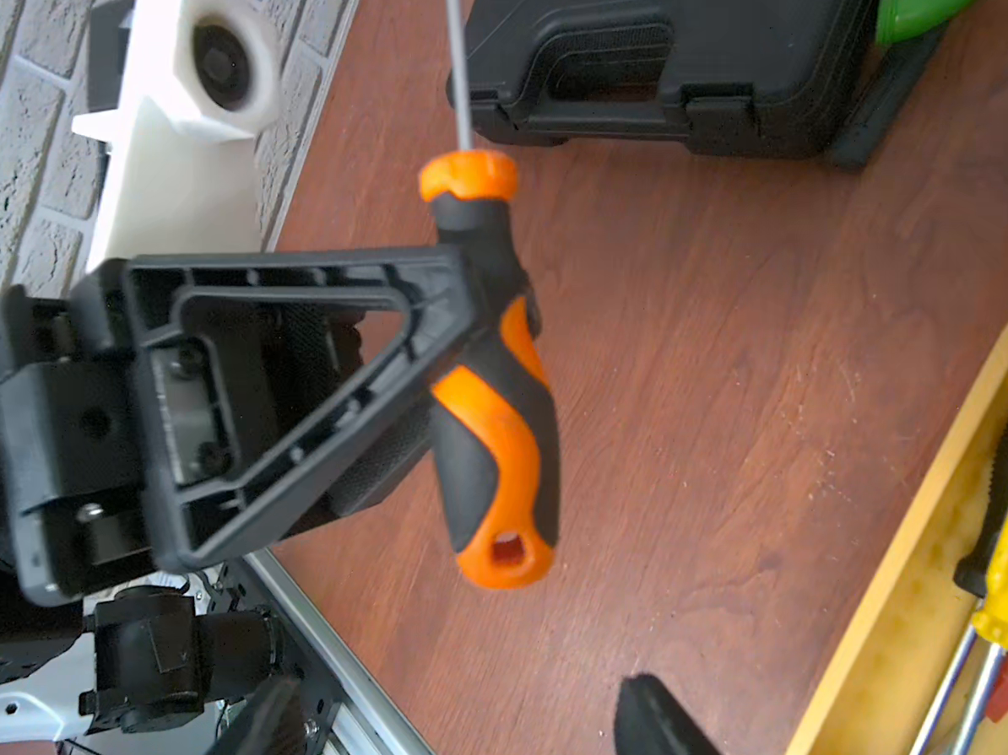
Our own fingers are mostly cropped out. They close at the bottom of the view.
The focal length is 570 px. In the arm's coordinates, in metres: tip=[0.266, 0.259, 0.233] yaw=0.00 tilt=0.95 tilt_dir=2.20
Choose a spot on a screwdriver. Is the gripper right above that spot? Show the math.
Screwdriver: at (498, 452)
Spot straight below the gripper: (465, 712)
Error right in the image: about 0.000 m
Error up in the image: about 0.042 m
Image right, in the arm's axes = (cos(yaw), sin(yaw)) = (cos(0.00), sin(0.00)) = (1.000, 0.000)
Image up, in the arm's axes = (-sin(yaw), cos(yaw)) = (0.000, 1.000)
Move = error right * image right + error up * image up = 0.000 * (1.000, 0.000) + 0.042 * (0.000, 1.000) = (0.000, 0.042) m
New position = tip + move = (0.266, 0.259) + (0.000, 0.042) = (0.266, 0.301) m
Length of the move = sqrt(0.000^2 + 0.042^2) = 0.042 m
Lined up (within 0.02 m)? 0.042 >= 0.02, so no
